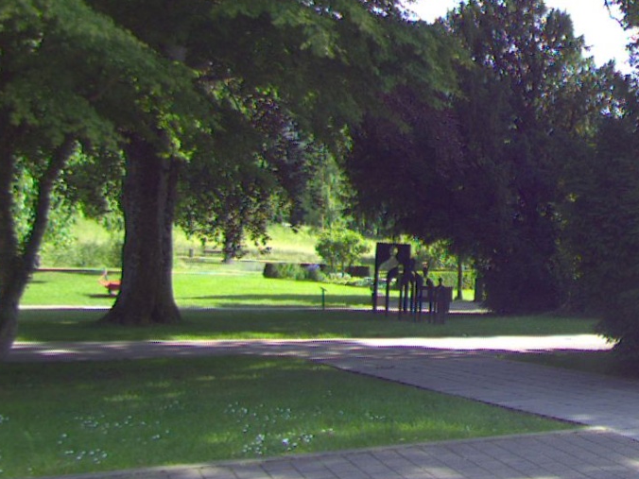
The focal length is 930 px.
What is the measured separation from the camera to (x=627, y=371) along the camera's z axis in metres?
11.7

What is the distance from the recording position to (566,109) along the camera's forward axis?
35.1 metres

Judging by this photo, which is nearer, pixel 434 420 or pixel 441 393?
pixel 434 420

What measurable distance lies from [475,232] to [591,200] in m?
18.8

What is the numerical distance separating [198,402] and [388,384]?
7.07ft

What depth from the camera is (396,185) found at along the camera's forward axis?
34320 mm

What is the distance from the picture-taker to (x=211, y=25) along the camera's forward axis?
936 cm

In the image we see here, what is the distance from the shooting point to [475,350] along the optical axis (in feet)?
48.2

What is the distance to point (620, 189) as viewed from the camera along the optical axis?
1138 centimetres

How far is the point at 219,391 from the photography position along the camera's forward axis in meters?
9.65

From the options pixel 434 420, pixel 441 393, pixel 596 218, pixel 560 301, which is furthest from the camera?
pixel 560 301

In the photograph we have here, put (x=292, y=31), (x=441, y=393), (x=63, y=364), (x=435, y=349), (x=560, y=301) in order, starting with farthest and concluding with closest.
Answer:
(x=560, y=301)
(x=435, y=349)
(x=63, y=364)
(x=441, y=393)
(x=292, y=31)

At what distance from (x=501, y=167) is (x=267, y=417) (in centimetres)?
2242

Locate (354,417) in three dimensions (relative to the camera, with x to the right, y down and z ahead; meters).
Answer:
(0.31, 1.40, 7.74)

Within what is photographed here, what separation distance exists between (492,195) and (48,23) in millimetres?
23262

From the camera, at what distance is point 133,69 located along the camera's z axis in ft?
27.8

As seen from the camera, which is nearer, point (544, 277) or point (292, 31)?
point (292, 31)

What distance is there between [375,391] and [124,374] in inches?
141

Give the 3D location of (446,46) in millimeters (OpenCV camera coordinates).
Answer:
(1410, -2042, 10229)

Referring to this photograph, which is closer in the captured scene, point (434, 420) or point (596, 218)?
point (434, 420)

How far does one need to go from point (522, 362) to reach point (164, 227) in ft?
42.8

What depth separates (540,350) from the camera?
582 inches

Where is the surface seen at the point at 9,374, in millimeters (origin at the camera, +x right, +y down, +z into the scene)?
(-3640, 1584, 12307)
